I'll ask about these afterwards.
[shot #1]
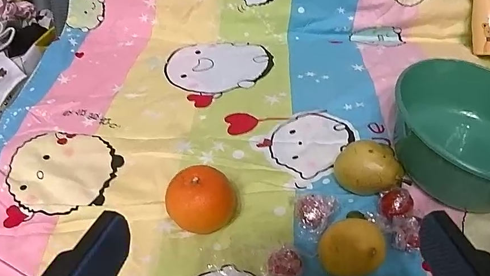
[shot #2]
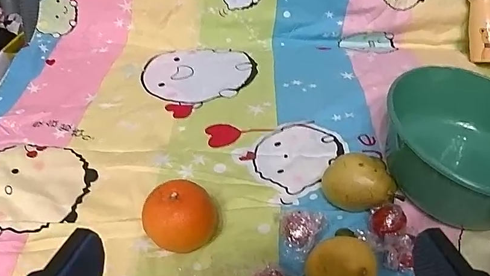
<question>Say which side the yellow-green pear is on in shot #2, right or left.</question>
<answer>right</answer>
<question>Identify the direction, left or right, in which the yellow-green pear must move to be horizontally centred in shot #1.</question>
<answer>left</answer>
